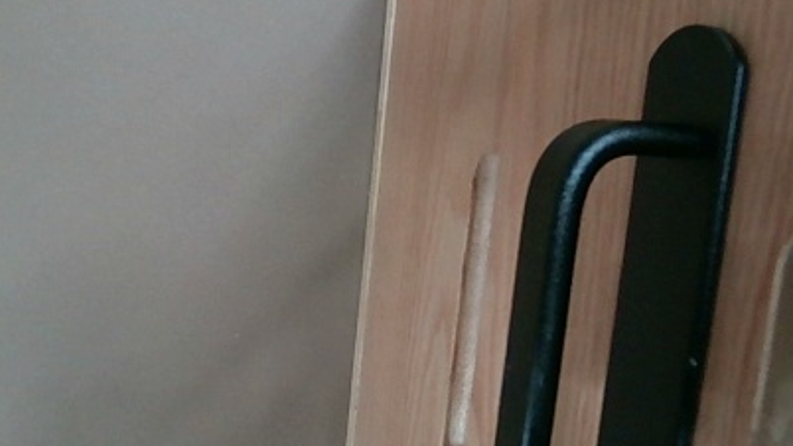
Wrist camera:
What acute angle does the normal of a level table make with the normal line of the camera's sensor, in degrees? Around 19°
